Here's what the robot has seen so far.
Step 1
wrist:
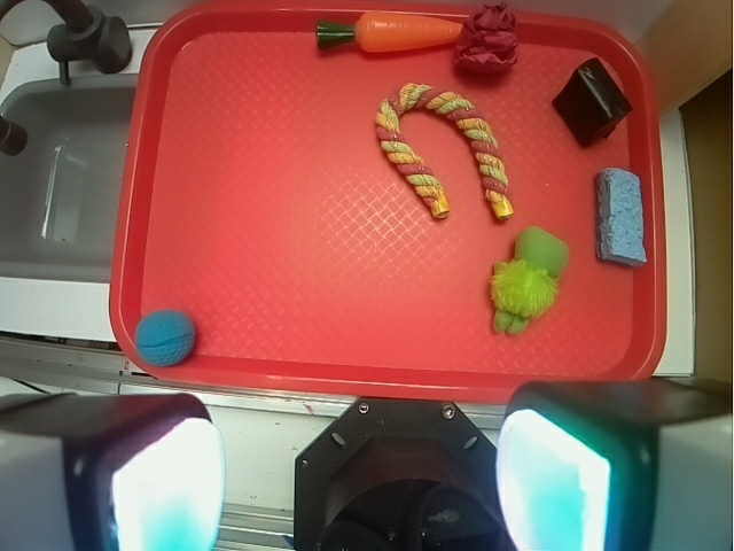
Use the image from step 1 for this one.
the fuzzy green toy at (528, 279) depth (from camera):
251 millimeters
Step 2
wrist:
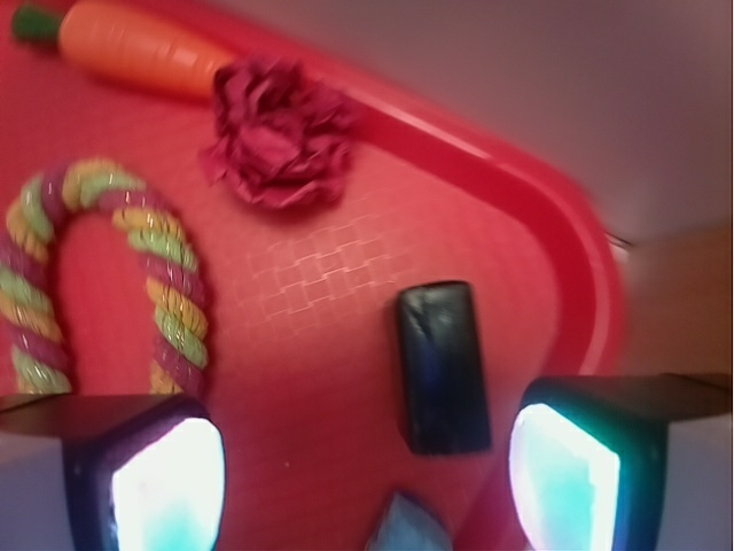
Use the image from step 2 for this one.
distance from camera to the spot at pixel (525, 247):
150 millimeters
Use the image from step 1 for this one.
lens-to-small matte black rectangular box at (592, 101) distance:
254 millimeters
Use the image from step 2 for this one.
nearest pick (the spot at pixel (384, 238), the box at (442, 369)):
The box at (442, 369)
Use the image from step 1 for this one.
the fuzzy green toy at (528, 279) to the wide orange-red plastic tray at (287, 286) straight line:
171 millimeters
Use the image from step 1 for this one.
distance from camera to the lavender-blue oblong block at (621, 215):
263 millimeters
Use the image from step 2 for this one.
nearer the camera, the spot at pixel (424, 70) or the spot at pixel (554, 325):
The spot at pixel (424, 70)
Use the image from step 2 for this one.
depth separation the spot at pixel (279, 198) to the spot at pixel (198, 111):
31 millimeters
